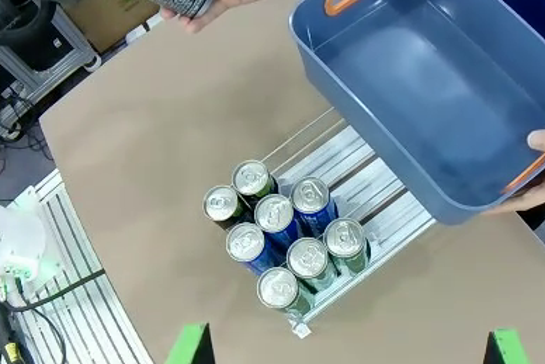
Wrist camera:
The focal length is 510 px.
Tell me how wide the green can located at (x=346, y=241) is.
[A] 0.05 m
[B] 0.08 m
=> A
What distance separates the blue tub from the camera?
[A] 0.15 m
[B] 0.29 m
[C] 1.12 m
[D] 0.57 m
=> D
